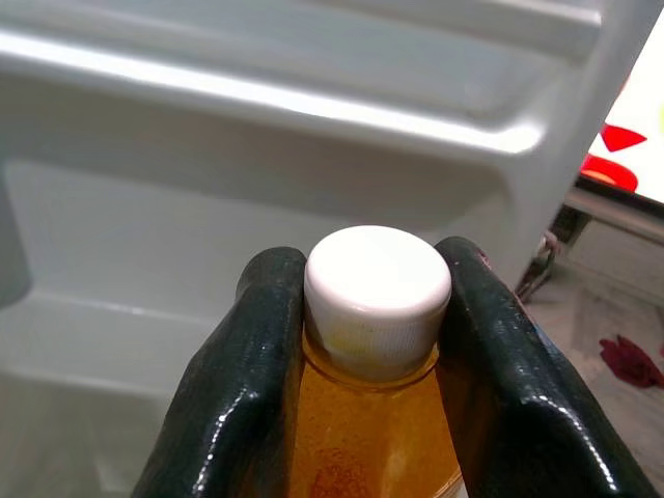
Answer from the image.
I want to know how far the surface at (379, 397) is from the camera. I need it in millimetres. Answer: 82 millimetres.
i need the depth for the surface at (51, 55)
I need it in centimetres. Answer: 16.6 centimetres.
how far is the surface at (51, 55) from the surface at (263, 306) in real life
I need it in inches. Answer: 6.5 inches.
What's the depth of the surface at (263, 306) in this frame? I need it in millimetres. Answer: 68 millimetres.
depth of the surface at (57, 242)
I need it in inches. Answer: 9.6 inches.
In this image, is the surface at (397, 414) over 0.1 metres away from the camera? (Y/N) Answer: N.
